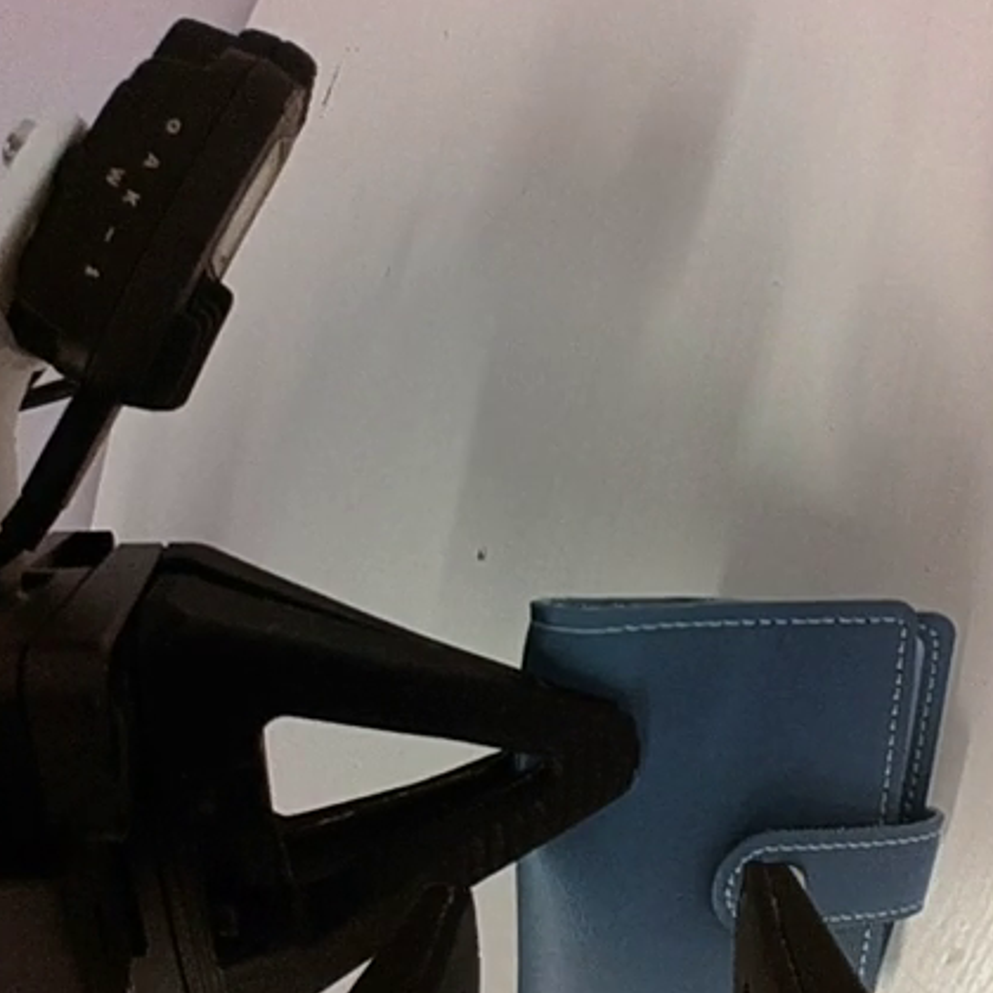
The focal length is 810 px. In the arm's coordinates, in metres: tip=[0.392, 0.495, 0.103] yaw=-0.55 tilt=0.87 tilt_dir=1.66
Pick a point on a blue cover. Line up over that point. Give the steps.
Blue cover: pixel (788, 715)
Spot straight below the gripper: (756, 839)
Offset right in the image ≈ 0.007 m
Offset up in the image ≈ 0.023 m
Image right, in the arm's axes = (cos(yaw), sin(yaw)) = (cos(-0.55), sin(-0.55)) = (0.853, -0.523)
Image up, in the arm's axes = (-sin(yaw), cos(yaw)) = (0.523, 0.853)
Move = offset right × image right + offset up × image up = 0.007 × (0.853, -0.523) + 0.023 × (0.523, 0.853) = (0.018, 0.016) m
Target = tip + move = (0.392, 0.495) + (0.018, 0.016) = (0.410, 0.511) m
Length of the move = √(0.018² + 0.016²) = 0.024 m
Already lined up (within 0.02 m)? 0.024 ≥ 0.02, so no
